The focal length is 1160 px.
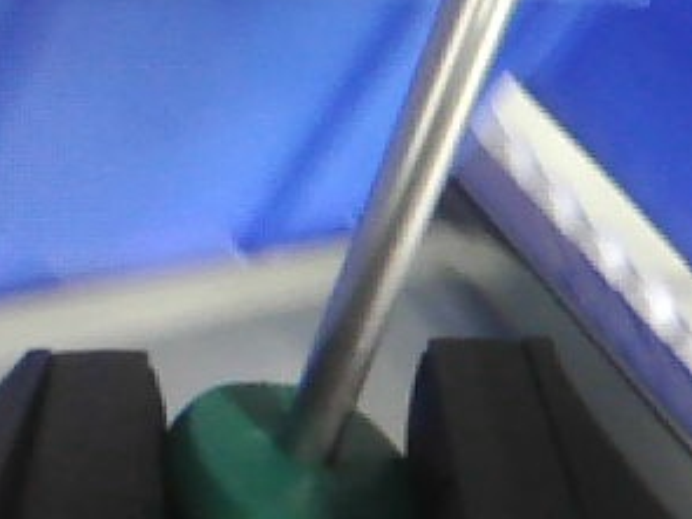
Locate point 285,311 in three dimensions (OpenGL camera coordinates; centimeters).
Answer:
(-2.3, -2.0, -44.2)

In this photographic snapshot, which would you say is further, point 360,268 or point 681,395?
point 681,395

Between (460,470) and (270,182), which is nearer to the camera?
(460,470)

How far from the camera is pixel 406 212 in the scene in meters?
0.109

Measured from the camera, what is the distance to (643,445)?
0.484 metres

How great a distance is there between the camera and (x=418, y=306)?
0.485 metres

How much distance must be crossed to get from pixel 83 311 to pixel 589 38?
37.6cm

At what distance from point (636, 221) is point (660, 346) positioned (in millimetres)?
187

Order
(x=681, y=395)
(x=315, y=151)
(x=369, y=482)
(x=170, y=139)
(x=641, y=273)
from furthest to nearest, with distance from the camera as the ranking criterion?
1. (x=641, y=273)
2. (x=681, y=395)
3. (x=315, y=151)
4. (x=170, y=139)
5. (x=369, y=482)

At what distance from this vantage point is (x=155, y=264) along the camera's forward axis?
40.9cm

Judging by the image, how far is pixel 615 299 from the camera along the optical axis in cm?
52.8

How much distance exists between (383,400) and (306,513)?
34.6 centimetres

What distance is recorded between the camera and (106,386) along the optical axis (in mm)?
102

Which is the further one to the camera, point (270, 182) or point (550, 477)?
point (270, 182)

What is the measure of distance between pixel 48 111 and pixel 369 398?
0.189 metres

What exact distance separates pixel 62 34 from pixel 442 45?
201mm

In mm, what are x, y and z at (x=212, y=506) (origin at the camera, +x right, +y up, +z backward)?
(-11, -21, -100)

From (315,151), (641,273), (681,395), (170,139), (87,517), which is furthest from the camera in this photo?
(641,273)

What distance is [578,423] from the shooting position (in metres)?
0.100

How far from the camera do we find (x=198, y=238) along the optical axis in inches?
16.21

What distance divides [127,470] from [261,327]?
1.114 ft

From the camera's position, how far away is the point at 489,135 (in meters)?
0.655

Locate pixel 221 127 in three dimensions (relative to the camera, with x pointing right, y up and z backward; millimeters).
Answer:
(-39, 42, -364)
